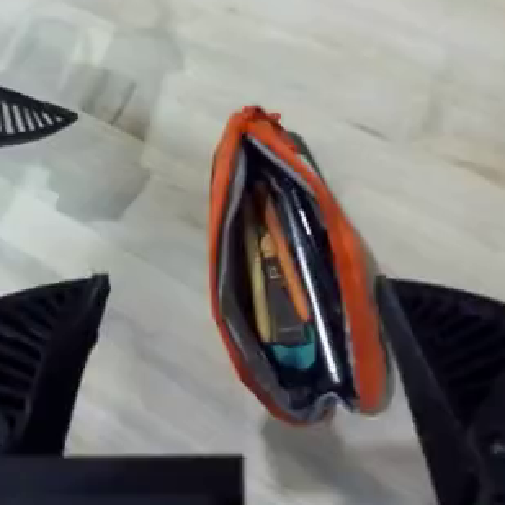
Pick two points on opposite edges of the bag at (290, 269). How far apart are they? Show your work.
Physical size ~ 21.0 cm
Edge pixels: (265, 114), (315, 420)
Size in pixels = sqrt((315 - 265)**2 + (420 - 114)**2) = 310 px
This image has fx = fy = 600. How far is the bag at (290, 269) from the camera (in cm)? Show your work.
Distance from the camera = focal length * physical size / size in pixels = 600 * 21.0 / 310 = 40.6 cm
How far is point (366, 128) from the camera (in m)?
0.481
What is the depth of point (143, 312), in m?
0.485
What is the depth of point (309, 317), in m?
0.400
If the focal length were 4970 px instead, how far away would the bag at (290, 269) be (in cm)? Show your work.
Distance from the camera = focal length * physical size / size in pixels = 4970 * 21.0 / 310 = 336.7 cm
